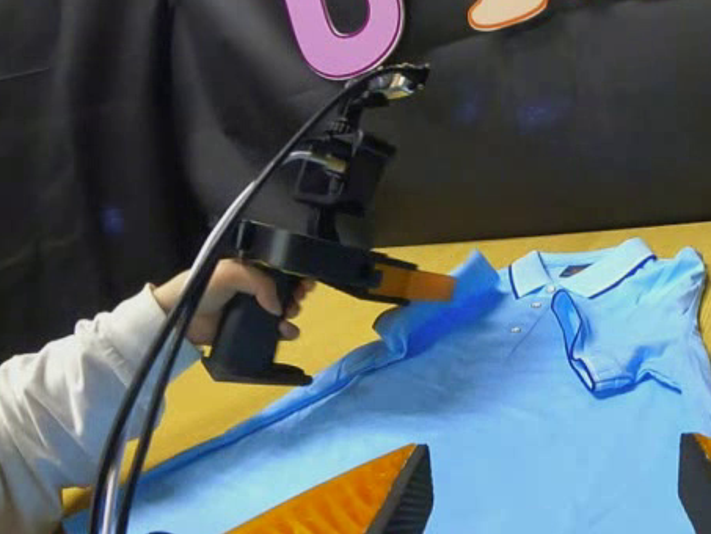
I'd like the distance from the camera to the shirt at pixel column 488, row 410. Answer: approximately 33 cm
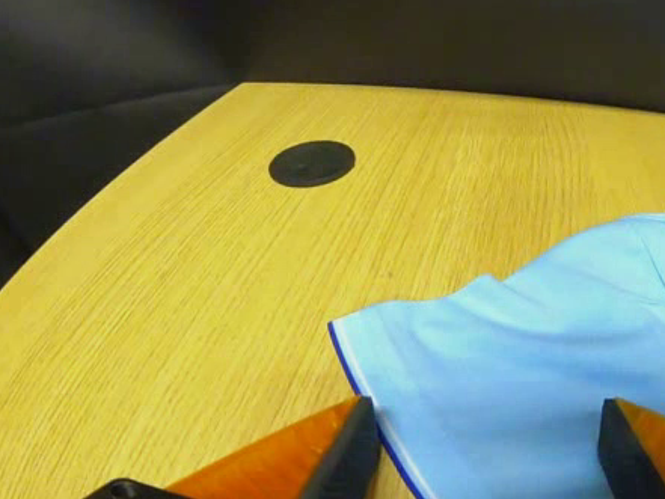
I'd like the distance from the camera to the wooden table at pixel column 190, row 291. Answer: approximately 21 cm
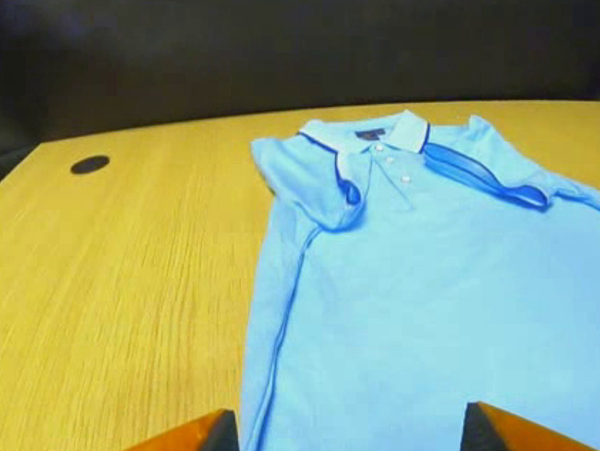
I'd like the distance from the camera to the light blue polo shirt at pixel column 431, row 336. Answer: approximately 26 cm
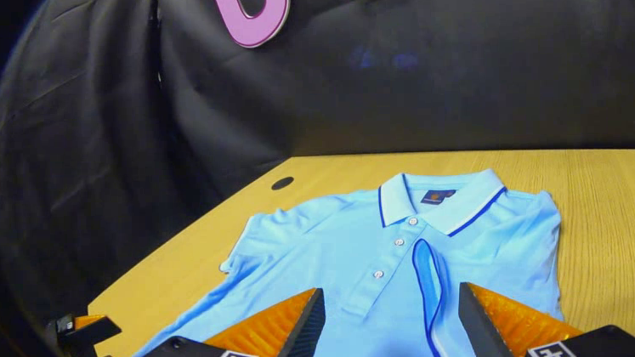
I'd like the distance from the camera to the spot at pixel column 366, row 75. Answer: approximately 44 cm
